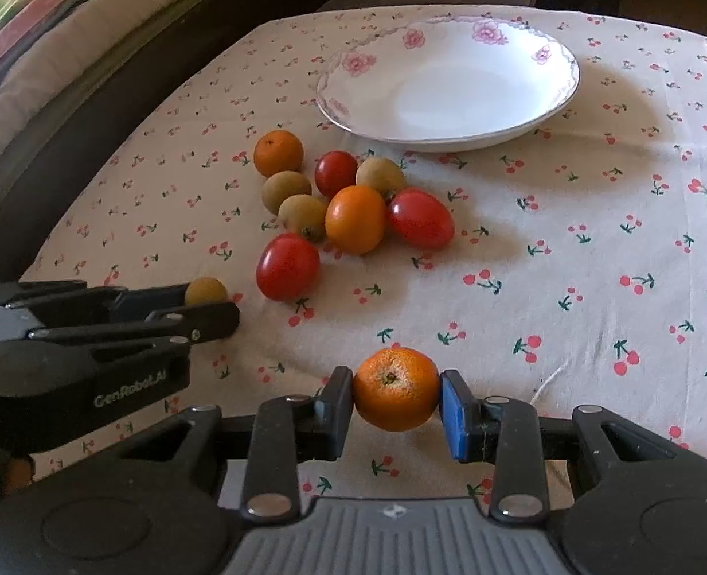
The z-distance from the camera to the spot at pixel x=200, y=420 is 8.7 centimeters.
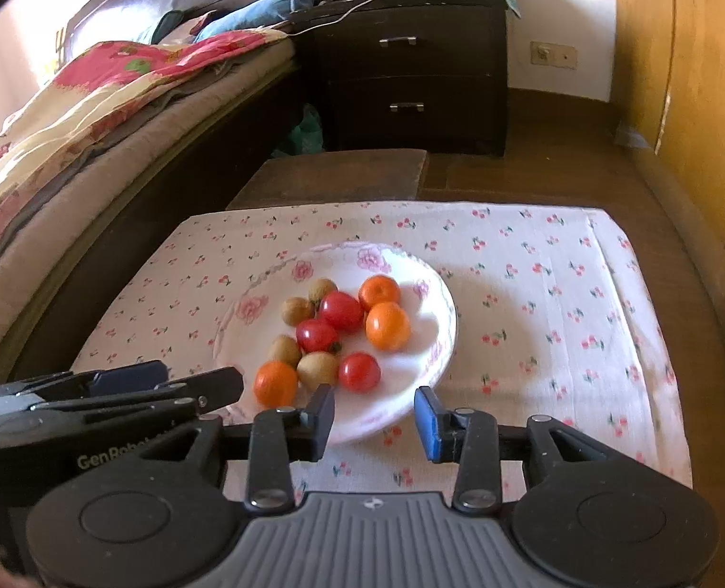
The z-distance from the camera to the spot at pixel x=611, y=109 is 93.8 centimeters.
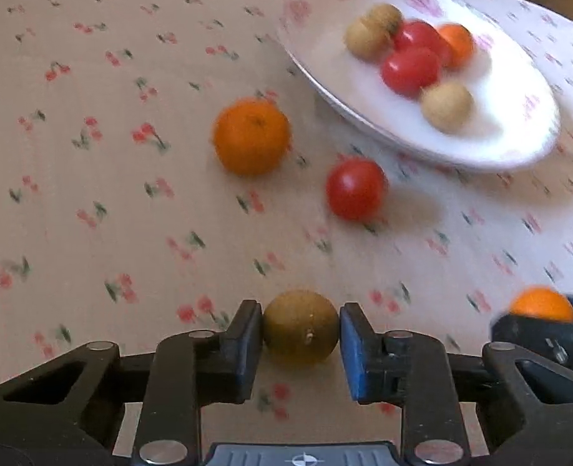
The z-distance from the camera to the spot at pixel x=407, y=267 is 20.9 centimeters.
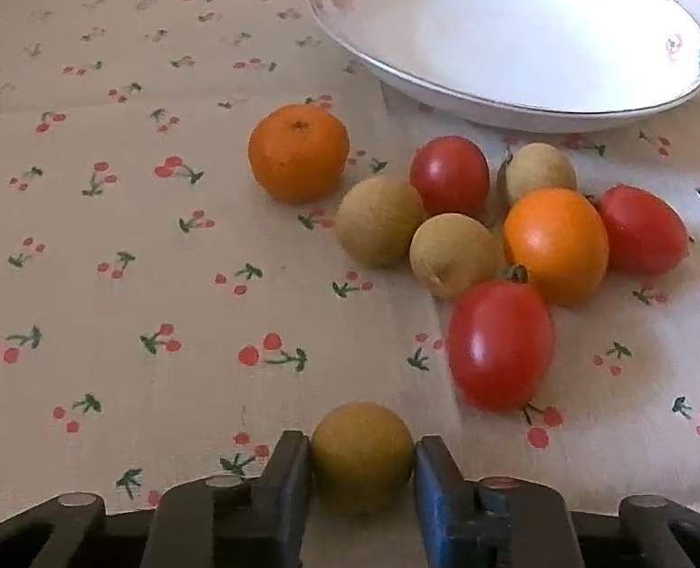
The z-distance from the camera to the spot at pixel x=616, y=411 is 18.5 centimeters.
